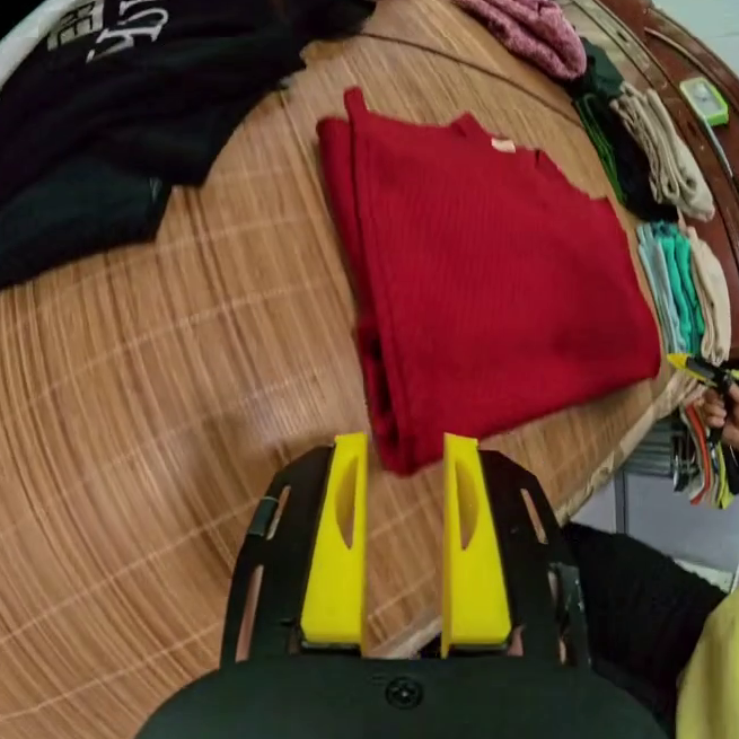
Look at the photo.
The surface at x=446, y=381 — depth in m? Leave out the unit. 0.260
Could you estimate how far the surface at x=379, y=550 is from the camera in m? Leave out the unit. 0.218
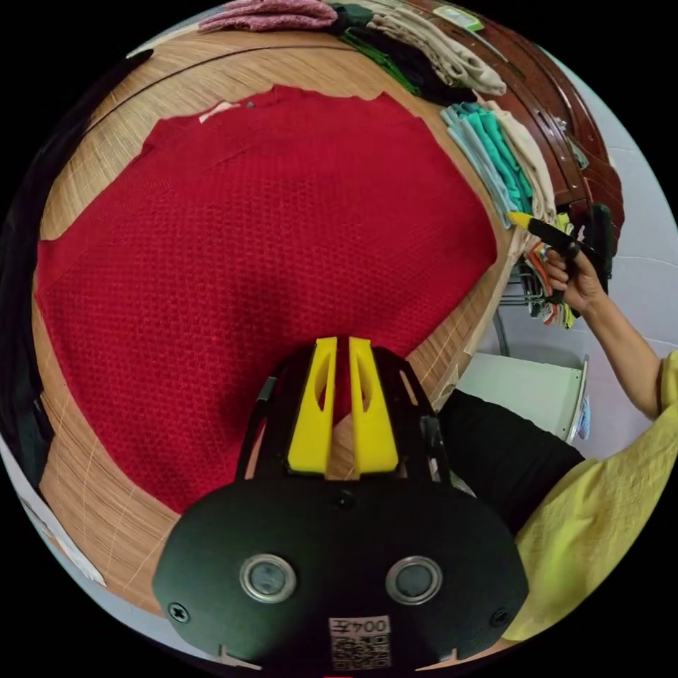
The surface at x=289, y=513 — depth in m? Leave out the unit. 0.041
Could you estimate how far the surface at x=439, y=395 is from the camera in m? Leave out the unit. 0.271
